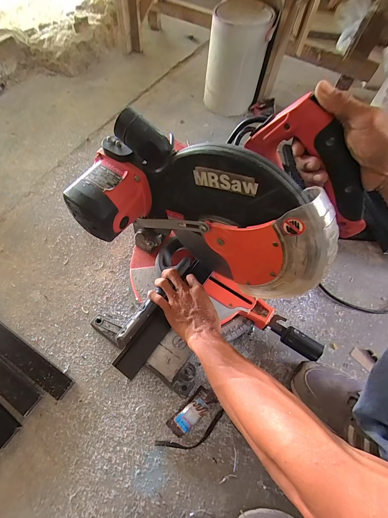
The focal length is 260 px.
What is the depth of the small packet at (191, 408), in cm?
50.2
